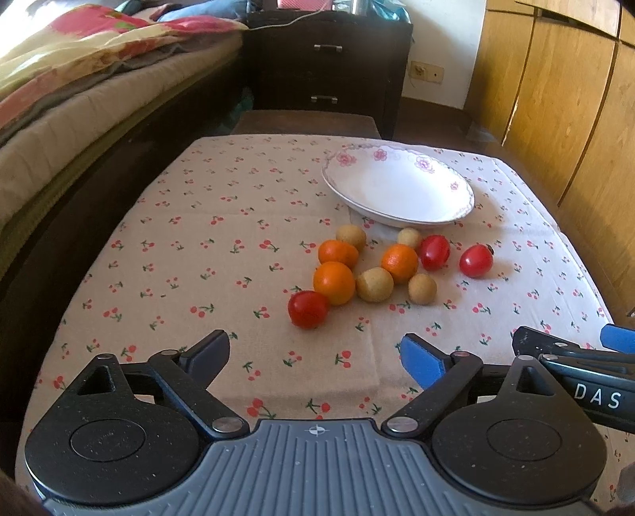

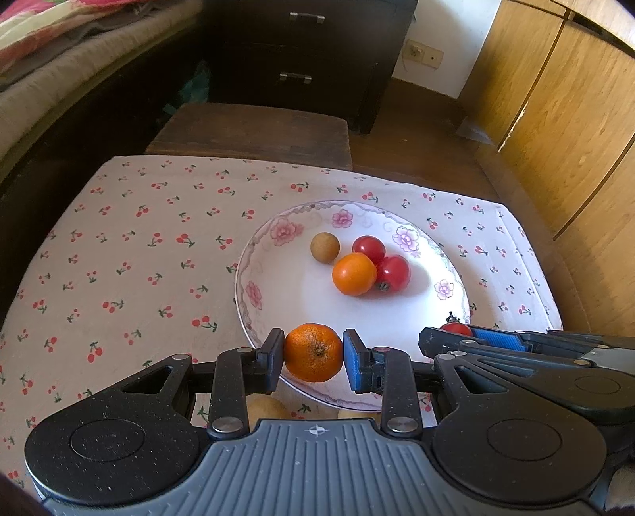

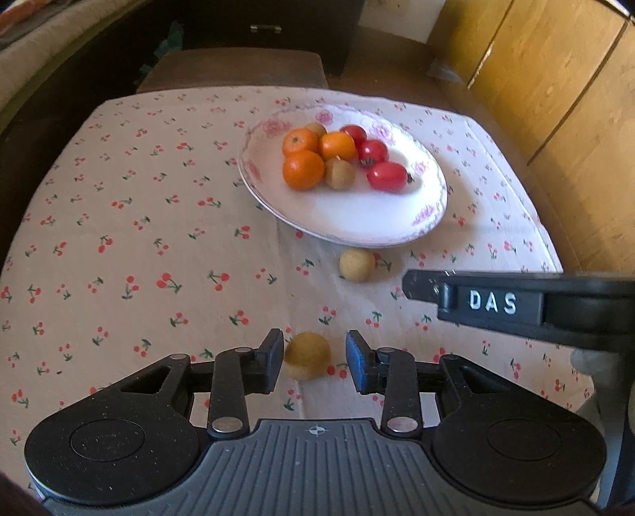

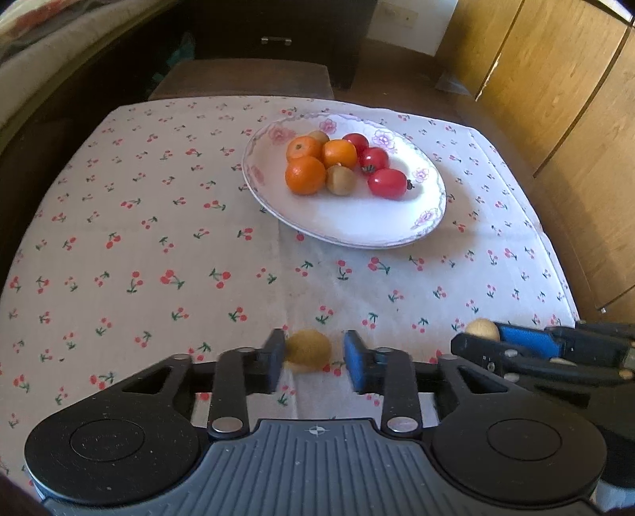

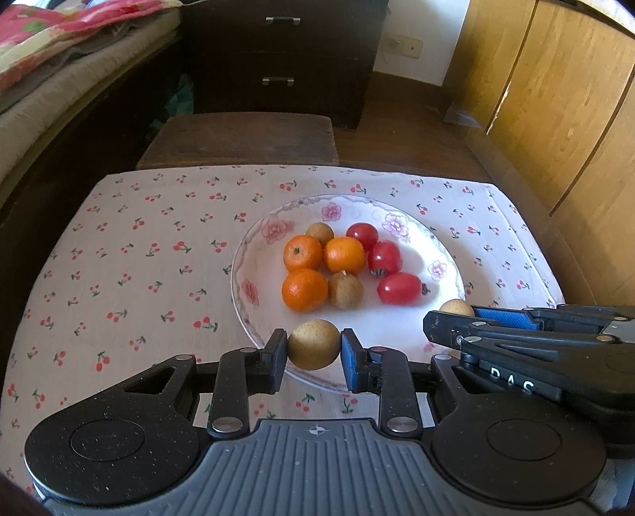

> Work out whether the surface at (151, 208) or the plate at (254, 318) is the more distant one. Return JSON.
{"estimate": "surface at (151, 208)"}
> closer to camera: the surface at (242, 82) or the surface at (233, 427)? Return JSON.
{"estimate": "surface at (233, 427)"}
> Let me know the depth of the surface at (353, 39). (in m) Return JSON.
{"estimate_m": 0.646}
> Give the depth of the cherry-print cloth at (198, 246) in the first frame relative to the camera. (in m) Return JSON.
{"estimate_m": 0.270}
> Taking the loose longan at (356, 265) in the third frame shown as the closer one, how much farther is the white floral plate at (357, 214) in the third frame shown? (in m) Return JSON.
{"estimate_m": 0.040}
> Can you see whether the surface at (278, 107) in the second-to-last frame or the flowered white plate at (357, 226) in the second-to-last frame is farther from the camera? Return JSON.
{"estimate": "surface at (278, 107) in the second-to-last frame"}
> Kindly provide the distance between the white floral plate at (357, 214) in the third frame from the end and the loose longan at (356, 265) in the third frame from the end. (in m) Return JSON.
{"estimate_m": 0.060}
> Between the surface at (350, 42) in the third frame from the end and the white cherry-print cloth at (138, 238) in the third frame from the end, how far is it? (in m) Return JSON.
{"estimate_m": 0.917}
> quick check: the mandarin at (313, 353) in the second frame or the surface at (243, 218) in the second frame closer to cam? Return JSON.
{"estimate": "mandarin at (313, 353) in the second frame"}
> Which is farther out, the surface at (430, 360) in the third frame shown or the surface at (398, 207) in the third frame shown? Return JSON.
{"estimate": "surface at (398, 207) in the third frame shown"}
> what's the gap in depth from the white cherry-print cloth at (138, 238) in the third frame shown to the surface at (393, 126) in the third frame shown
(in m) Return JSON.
{"estimate_m": 0.082}
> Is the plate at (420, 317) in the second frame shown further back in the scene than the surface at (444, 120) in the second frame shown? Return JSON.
{"estimate": false}
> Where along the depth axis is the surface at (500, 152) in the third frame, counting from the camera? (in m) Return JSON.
{"estimate_m": 0.364}
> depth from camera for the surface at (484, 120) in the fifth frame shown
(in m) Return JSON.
{"estimate_m": 0.848}
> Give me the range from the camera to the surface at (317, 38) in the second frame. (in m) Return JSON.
{"estimate_m": 0.632}
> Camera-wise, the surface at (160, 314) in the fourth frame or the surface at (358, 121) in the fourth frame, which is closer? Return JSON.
{"estimate": "surface at (160, 314) in the fourth frame"}
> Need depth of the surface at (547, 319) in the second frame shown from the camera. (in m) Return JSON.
{"estimate_m": 0.268}
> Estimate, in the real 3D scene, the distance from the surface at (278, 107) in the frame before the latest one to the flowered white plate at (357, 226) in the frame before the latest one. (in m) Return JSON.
{"estimate_m": 0.214}
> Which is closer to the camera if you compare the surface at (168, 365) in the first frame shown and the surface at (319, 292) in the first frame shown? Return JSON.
{"estimate": "surface at (168, 365) in the first frame shown"}
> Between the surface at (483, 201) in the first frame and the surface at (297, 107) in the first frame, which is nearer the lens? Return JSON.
{"estimate": "surface at (483, 201) in the first frame"}
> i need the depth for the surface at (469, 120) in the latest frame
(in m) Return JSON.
{"estimate_m": 0.939}
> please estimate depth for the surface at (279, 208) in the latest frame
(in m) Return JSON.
{"estimate_m": 0.260}
